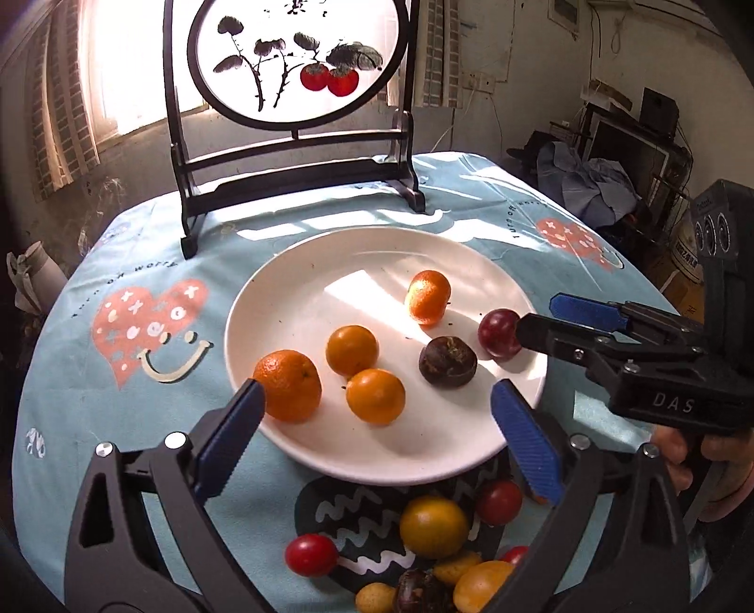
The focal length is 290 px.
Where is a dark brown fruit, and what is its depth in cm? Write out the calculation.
Position in the image: (448, 361)
Edges: (427, 343), (467, 383)
Apparent size = √((467 - 427)² + (383 - 343)²) = 57 px
True size ≈ 4.1 cm
Distance from the camera = focal length · true size / apparent size = 290 · 4.1 / 57 = 20.9 cm
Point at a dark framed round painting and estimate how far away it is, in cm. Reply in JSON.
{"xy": [301, 62], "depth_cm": 27.7}
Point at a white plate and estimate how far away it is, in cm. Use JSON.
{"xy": [301, 302], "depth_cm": 26.2}
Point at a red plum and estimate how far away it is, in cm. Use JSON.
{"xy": [498, 332], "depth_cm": 18.7}
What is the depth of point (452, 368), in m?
0.191
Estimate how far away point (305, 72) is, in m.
0.289
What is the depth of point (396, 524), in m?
0.138
